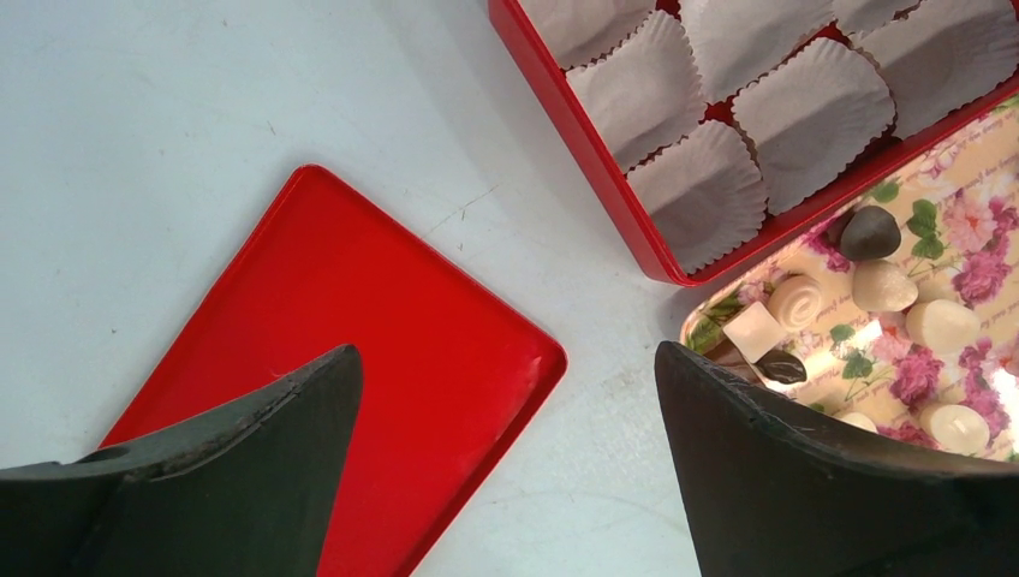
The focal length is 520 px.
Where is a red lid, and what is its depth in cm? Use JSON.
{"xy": [361, 278], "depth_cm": 31.6}
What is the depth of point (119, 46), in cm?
30.8
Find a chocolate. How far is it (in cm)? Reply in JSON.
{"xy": [942, 326], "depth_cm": 29.5}
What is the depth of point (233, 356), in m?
0.320
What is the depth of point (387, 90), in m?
0.310
